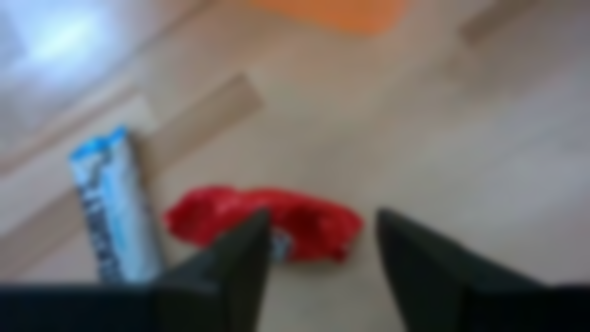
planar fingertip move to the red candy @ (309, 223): Left by 0.5 cm / down by 1.1 cm.
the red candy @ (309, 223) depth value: 12.8 cm.
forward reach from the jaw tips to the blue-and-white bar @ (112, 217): 2.5 cm.
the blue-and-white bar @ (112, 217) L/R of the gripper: Left.
